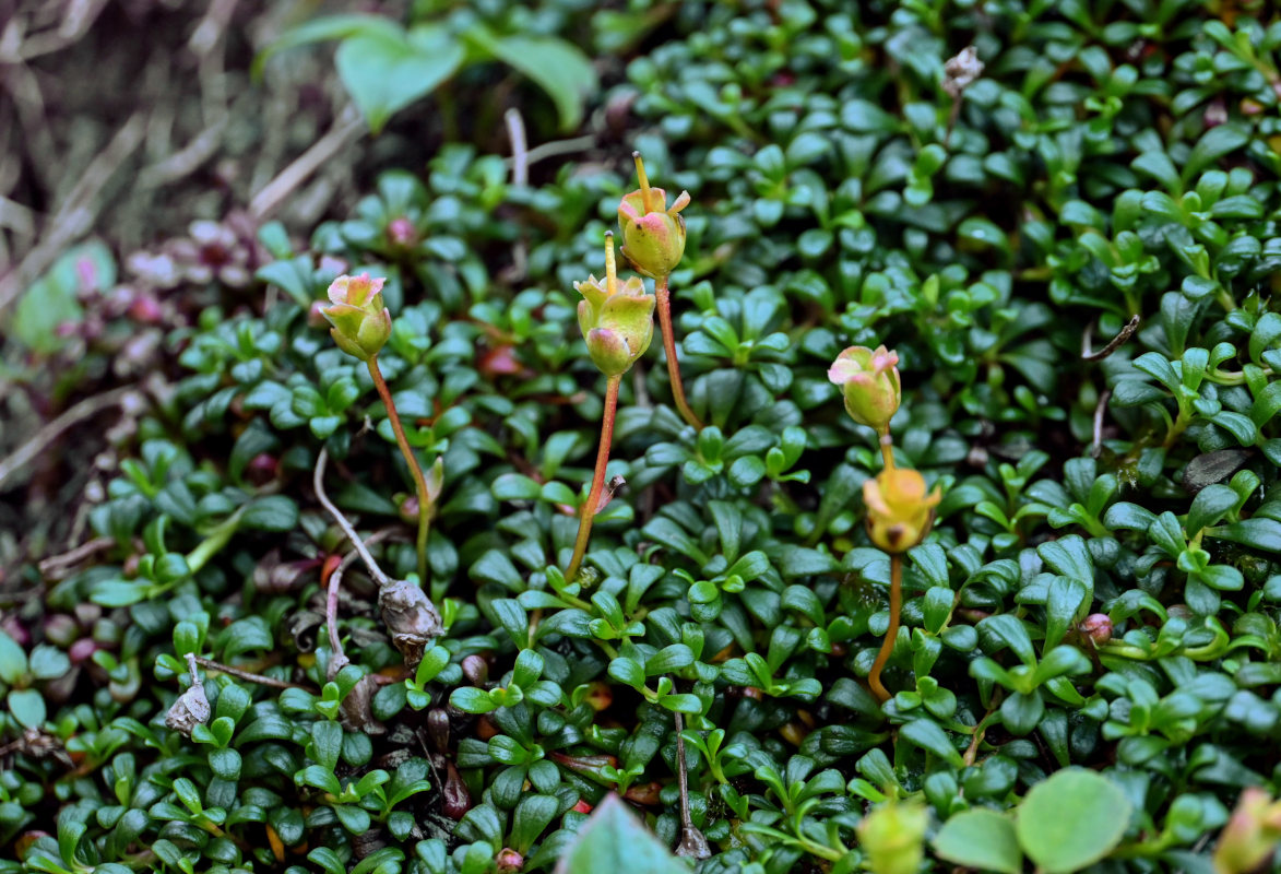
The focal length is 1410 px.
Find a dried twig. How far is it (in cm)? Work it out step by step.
Position in the image: (687, 823)
Edge pixels: (675, 712), (694, 858)
Size in pixels = sqrt((694 - 675)^2 + (858 - 712)^2) = 147 px
True size ≈ 1.3 cm
Distance from the camera = focal length * true size / size in pixels = 1410 * 1.3 / 147 = 12.5 cm
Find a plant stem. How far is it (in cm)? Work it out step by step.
Position in the image: (412, 465)
Edge pixels: (376, 355), (424, 583)
Size in pixels = sqrt((424 - 376)^2 + (583 - 355)^2) = 233 px
True size ≈ 2.4 cm
Distance from the camera = focal length * true size / size in pixels = 1410 * 2.4 / 233 = 14.5 cm
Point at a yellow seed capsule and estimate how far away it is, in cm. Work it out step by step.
Position in the image: (615, 318)
Edge pixels: (607, 235), (620, 375)
Size in pixels = sqrt((620 - 607)^2 + (375 - 235)^2) = 141 px
True size ≈ 1.3 cm
Distance from the camera = focal length * true size / size in pixels = 1410 * 1.3 / 141 = 13.0 cm
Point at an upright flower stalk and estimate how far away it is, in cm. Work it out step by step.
Position in the image: (887, 487)
Edge pixels: (868, 349), (889, 697)
Size in pixels = sqrt((889 - 868)^2 + (697 - 349)^2) = 349 px
True size ≈ 3.0 cm
Distance from the camera = focal length * true size / size in pixels = 1410 * 3.0 / 349 = 12.1 cm
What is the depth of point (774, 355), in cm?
15.3
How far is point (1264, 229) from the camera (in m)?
0.148
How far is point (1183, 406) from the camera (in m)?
0.138
